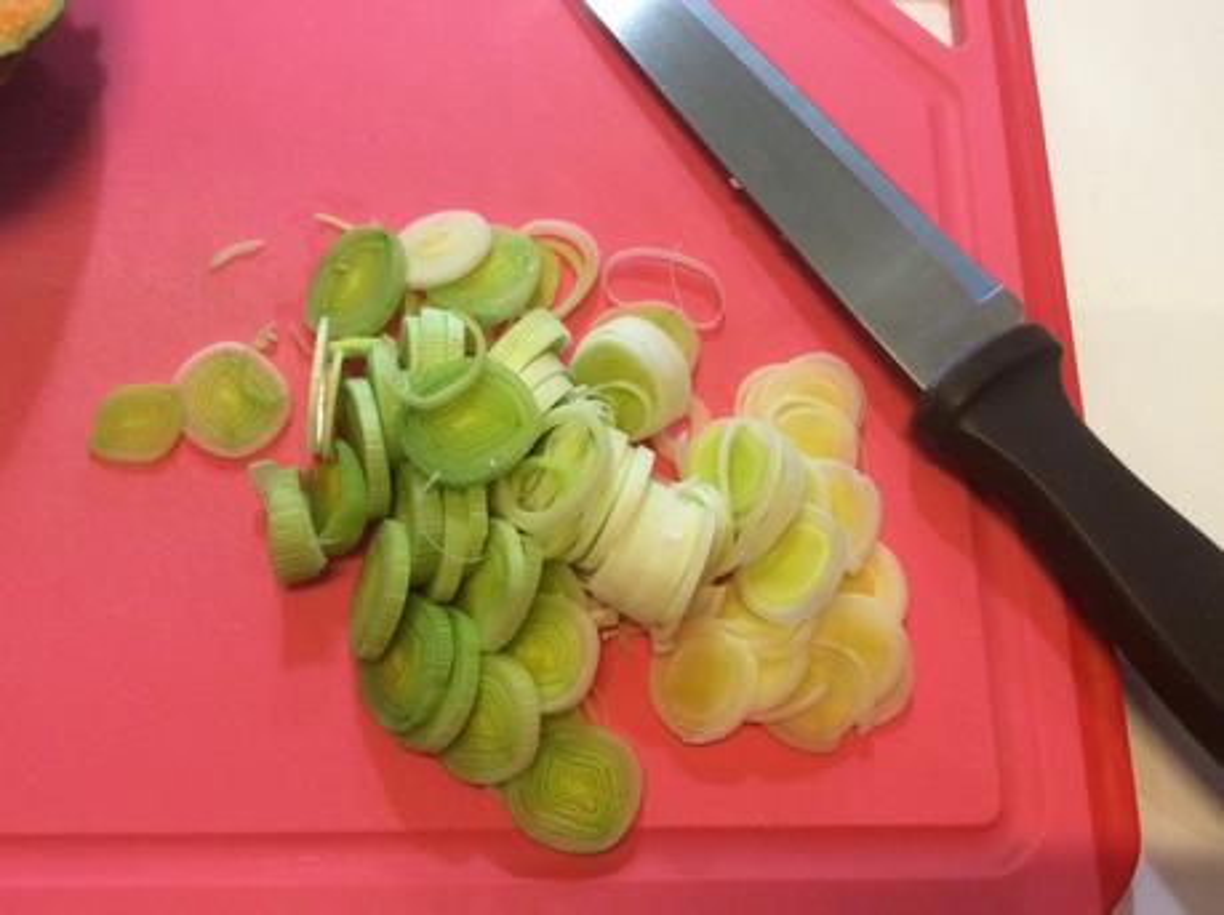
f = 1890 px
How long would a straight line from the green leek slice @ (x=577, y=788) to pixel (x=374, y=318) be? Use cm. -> 11.7 cm
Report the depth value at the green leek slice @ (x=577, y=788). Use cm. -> 40.3 cm
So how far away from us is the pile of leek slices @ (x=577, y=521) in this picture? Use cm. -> 40.1 cm
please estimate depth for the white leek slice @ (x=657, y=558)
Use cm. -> 39.7 cm
